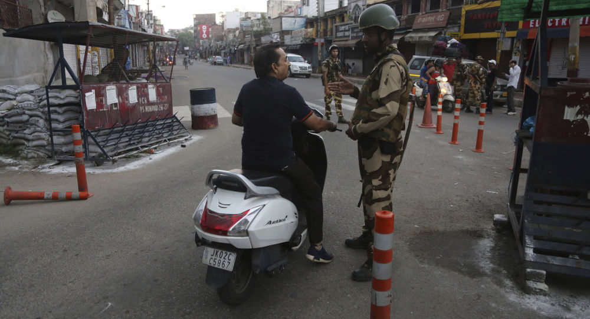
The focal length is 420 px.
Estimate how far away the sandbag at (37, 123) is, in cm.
744.9
